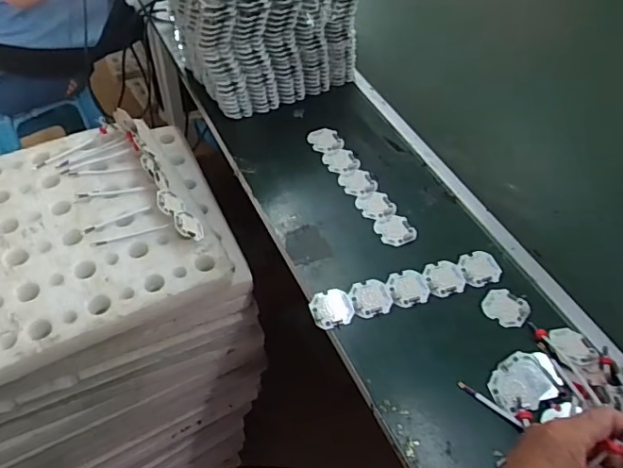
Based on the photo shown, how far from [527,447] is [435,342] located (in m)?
0.223

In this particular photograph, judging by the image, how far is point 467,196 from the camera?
2.374ft

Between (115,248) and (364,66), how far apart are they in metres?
1.507

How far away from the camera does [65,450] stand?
2.735 ft

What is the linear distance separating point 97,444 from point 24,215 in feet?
1.335

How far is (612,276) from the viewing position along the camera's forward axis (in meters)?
0.785

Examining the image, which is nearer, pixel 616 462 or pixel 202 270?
pixel 616 462

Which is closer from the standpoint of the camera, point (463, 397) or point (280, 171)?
point (463, 397)

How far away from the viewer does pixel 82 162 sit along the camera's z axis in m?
0.801

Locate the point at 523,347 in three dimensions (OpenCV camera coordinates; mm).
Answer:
(231, 124, 572)

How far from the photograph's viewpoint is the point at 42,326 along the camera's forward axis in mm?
625

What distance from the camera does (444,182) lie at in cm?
74.3

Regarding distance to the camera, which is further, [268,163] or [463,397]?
[268,163]

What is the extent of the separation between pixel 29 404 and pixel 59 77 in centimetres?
88.6

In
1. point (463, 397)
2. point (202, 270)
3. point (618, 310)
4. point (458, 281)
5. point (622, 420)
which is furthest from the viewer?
point (618, 310)

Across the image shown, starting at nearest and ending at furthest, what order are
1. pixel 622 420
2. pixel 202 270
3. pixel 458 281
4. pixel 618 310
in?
pixel 622 420 → pixel 458 281 → pixel 202 270 → pixel 618 310

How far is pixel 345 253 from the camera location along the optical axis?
0.649m

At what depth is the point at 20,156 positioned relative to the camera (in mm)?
813

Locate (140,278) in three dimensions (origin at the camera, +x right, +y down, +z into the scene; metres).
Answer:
(-0.222, 0.058, 0.679)

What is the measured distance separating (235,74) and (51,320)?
1.334ft

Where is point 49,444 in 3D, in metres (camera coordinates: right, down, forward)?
(-0.399, 0.322, 0.799)

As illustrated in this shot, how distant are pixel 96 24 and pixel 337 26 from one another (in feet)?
2.253

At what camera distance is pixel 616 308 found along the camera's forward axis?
2.708 feet
